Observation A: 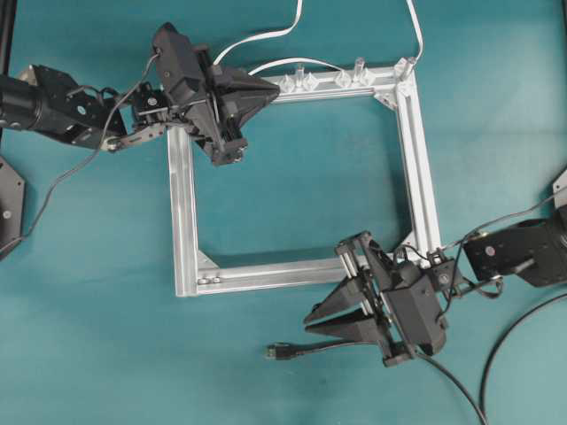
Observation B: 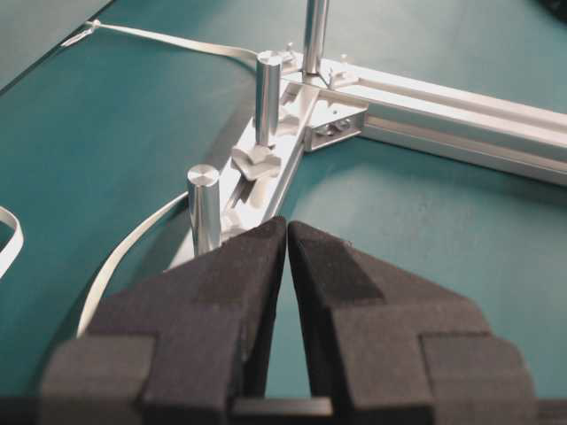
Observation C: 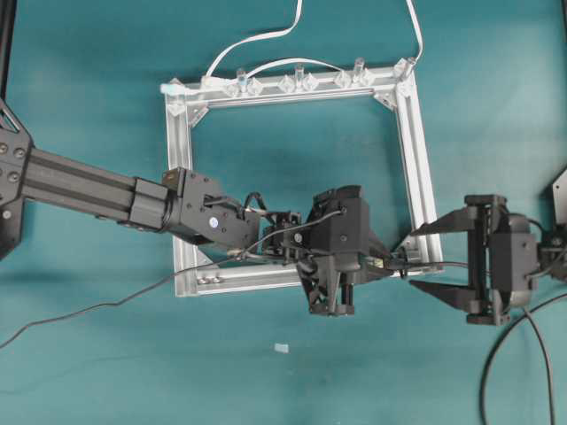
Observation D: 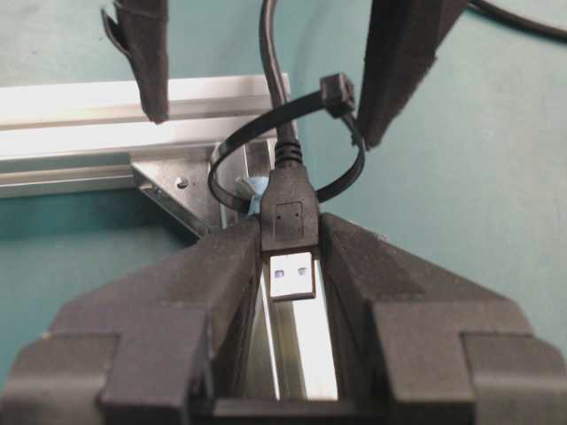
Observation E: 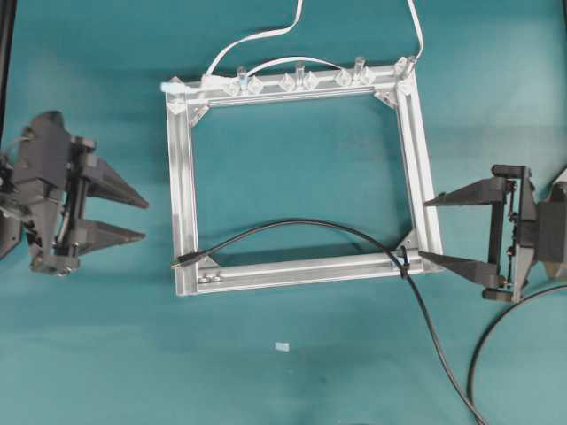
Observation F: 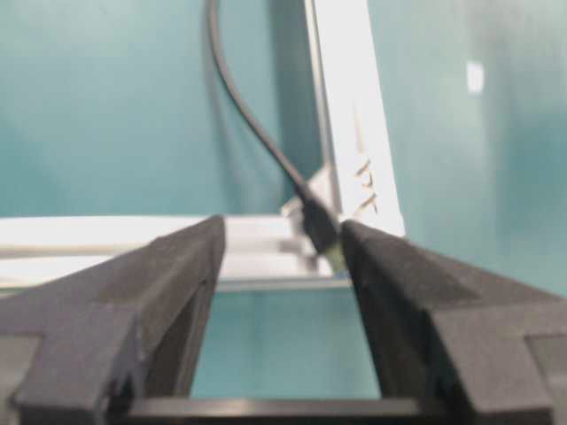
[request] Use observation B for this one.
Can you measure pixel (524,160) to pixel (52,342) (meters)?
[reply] Just about 0.267 m.
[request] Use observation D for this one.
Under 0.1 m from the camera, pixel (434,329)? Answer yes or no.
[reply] Yes.
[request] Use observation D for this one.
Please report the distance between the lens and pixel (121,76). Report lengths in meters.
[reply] I'd say 0.240 m.
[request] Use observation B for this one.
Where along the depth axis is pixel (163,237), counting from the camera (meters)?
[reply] 0.283 m or so.
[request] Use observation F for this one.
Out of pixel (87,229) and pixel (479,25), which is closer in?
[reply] I'd say pixel (87,229).
